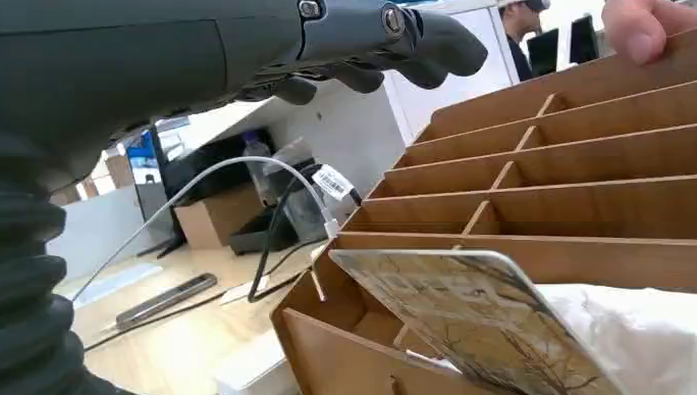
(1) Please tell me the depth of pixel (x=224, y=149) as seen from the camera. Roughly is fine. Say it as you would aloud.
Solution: One thousand eighty-one millimetres.
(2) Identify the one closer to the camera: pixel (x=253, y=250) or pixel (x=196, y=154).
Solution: Pixel (x=253, y=250).
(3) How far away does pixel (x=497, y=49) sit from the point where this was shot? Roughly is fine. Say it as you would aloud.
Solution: Five hundred sixty-nine millimetres.
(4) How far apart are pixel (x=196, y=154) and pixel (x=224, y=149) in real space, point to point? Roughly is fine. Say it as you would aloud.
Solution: Sixty-seven millimetres.
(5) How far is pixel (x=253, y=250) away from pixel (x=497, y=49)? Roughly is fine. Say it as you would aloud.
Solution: Five hundred fifty-five millimetres.
